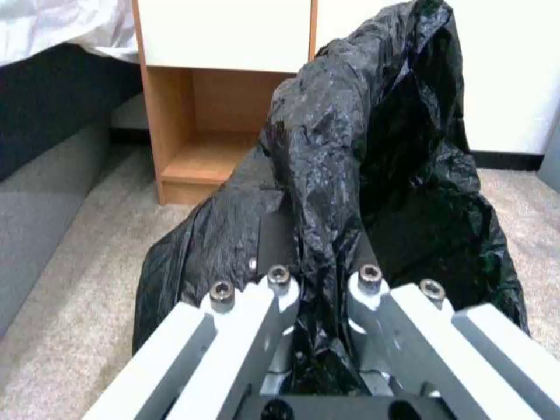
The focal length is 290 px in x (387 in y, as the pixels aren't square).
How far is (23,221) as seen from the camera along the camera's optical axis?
1.623 ft

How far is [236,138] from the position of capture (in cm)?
94.1

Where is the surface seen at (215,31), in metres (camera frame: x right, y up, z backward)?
(-0.132, 0.279, -0.592)

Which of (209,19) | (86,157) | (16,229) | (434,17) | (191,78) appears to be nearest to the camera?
(434,17)

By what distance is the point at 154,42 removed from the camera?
1.984ft

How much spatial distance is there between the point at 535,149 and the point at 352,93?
3.905 ft

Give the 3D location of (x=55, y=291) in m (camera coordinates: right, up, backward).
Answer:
(-0.418, -0.116, -0.527)

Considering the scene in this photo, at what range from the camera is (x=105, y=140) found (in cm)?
92.1

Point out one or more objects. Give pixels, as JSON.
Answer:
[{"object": "black bag", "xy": [374, 175]}]

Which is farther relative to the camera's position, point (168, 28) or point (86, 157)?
point (86, 157)

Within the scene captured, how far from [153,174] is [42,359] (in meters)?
0.51

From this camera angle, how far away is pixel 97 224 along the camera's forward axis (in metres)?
0.68

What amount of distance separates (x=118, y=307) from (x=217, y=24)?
0.46 m

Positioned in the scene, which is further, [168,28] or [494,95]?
[494,95]

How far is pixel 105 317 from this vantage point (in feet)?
1.61

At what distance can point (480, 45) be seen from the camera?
2.813 feet

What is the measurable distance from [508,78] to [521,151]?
0.22 m

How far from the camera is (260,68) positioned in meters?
0.62
